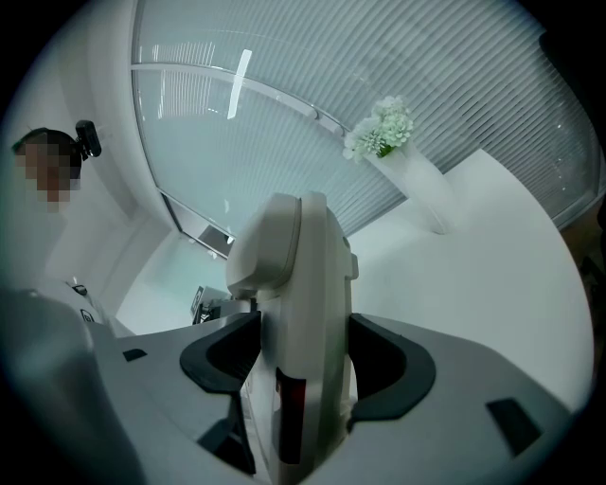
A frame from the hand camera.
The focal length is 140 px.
- Estimate the camera's range to the spot at (265, 296).
- 0.105 m
- From this vantage point, how far off is the spot at (339, 131)?
- 0.370 m
- Find out if the spot at (207, 265) is farther than 4 m from the camera
Yes or no?
- no
- Does the spot at (233, 178) appear deeper in the image than the spot at (429, 188)? Yes or no?
- yes
- Measure the spot at (233, 178) to the spot at (207, 265), straight line.
- 1.493 m
- Give the depth of the spot at (209, 184) relative to the camera.
- 0.732 m
- is the camera less than 0.7 m away from the spot at (206, 272)
Yes or no?
- no
